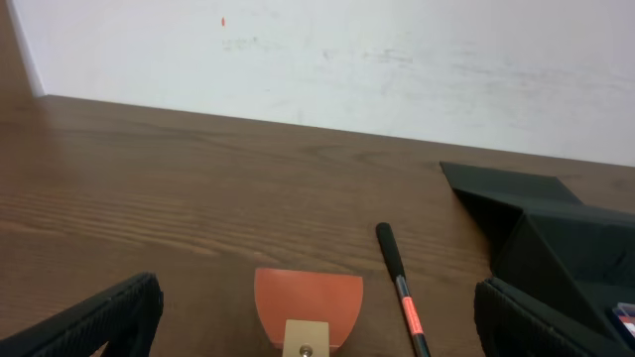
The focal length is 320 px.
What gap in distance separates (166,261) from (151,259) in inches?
0.57

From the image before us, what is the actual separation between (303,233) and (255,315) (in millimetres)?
113

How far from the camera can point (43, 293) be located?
0.876 ft

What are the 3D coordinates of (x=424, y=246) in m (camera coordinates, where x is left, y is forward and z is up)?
(-0.118, 0.365, -0.076)

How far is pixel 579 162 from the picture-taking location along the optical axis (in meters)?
0.602

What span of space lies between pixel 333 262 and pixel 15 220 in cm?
33.7

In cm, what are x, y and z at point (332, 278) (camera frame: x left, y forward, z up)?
(-1.2, 29.5, -9.0)

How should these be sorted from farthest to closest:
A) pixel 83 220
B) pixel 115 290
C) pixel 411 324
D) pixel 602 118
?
1. pixel 602 118
2. pixel 83 220
3. pixel 411 324
4. pixel 115 290

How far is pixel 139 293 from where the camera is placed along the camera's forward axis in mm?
84

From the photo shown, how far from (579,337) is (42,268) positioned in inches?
14.96

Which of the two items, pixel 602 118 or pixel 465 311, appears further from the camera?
pixel 602 118

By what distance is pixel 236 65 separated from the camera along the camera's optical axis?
1.882 ft

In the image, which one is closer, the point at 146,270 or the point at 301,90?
the point at 146,270

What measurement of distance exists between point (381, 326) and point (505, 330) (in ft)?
0.693

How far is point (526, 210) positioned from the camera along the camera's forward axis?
0.978ft

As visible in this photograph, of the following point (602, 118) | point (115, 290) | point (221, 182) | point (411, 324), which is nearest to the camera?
point (115, 290)

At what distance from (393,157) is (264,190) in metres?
0.236

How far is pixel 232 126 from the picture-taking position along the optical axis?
0.585 metres

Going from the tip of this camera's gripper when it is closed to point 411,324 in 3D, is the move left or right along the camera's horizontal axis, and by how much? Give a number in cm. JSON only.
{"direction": "right", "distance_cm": 7.6}

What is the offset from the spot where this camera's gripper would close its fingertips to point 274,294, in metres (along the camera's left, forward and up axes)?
(0.038, 0.178, -0.064)

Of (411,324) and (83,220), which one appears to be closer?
(411,324)

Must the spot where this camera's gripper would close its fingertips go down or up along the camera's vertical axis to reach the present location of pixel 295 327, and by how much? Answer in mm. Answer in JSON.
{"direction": "down", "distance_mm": 80}

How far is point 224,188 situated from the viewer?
422 mm

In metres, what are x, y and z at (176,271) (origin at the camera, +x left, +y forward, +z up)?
(0.135, 0.301, -0.087)

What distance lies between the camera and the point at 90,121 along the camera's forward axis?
55.1cm

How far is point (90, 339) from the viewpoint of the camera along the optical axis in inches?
2.66

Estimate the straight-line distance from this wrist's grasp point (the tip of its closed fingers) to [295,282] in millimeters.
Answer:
201
